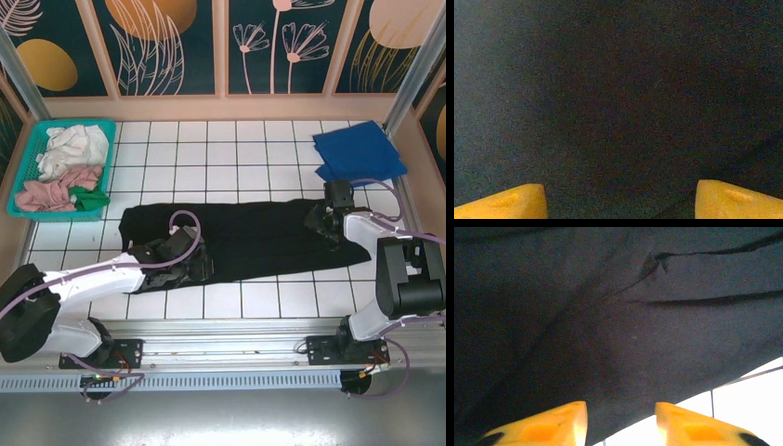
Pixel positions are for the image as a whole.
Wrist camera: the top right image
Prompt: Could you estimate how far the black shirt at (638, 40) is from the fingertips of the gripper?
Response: 46 millimetres away.

